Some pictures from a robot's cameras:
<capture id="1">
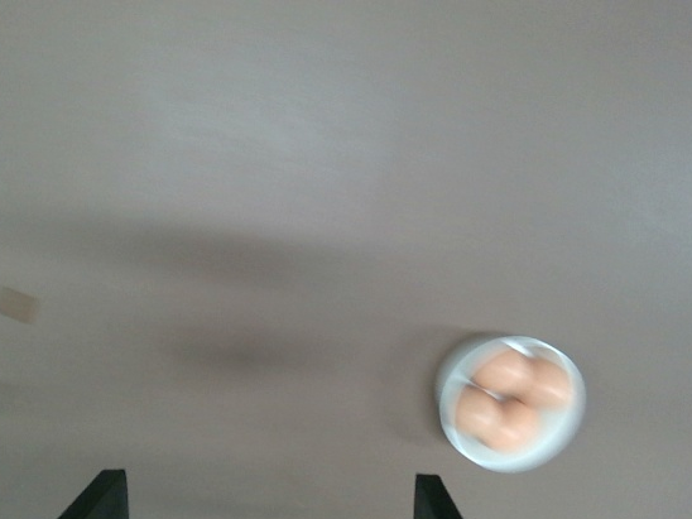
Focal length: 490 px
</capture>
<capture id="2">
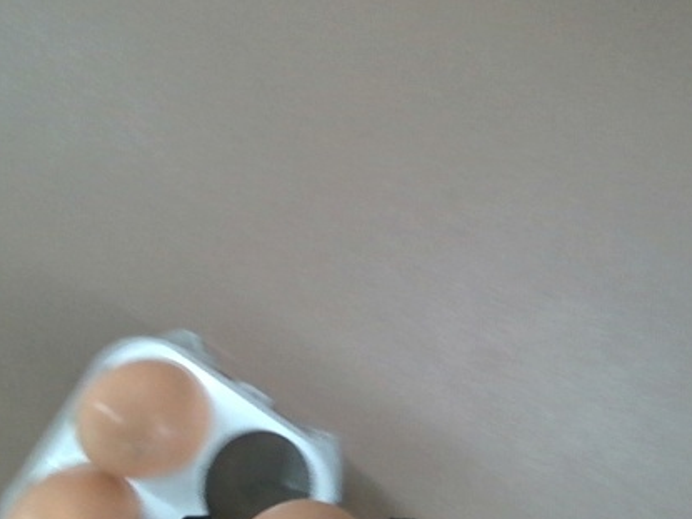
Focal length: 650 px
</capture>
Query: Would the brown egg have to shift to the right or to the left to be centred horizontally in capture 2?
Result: right
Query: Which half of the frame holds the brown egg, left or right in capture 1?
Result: right
